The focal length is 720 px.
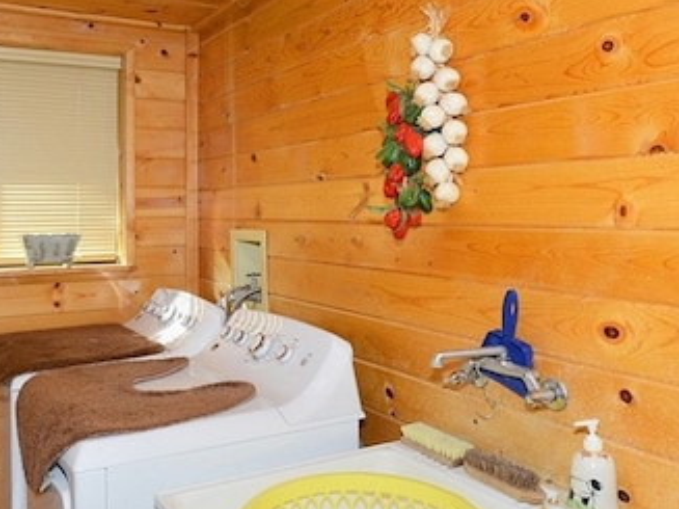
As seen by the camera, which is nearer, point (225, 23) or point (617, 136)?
point (617, 136)

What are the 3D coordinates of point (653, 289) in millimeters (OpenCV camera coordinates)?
(516, 58, 1196)

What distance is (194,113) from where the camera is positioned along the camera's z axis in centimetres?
287

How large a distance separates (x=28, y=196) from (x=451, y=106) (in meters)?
1.77

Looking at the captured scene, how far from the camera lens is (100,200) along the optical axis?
9.07 feet

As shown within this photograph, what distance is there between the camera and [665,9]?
1172 millimetres

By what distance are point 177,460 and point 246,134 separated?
133 centimetres

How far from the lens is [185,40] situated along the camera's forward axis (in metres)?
2.85

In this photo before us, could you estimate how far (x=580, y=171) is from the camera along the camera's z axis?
4.32 feet

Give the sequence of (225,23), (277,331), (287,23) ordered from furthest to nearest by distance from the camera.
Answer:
1. (225,23)
2. (287,23)
3. (277,331)

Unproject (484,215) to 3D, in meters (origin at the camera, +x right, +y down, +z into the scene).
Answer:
(0.31, -0.08, 1.52)

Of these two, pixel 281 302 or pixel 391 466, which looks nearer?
pixel 391 466

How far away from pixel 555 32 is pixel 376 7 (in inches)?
24.1

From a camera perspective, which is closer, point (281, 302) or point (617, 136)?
point (617, 136)

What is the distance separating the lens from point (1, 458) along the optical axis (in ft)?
6.72

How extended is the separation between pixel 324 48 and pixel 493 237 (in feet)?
2.83

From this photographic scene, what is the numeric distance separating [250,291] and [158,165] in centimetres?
80

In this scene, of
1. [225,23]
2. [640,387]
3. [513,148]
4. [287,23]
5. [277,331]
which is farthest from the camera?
[225,23]

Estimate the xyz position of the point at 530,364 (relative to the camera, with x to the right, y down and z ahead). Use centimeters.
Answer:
(36, 21, 138)

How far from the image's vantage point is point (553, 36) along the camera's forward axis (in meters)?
1.36

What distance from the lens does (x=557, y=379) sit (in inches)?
53.5

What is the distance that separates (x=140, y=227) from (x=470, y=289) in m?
1.63

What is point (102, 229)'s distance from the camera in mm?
2778
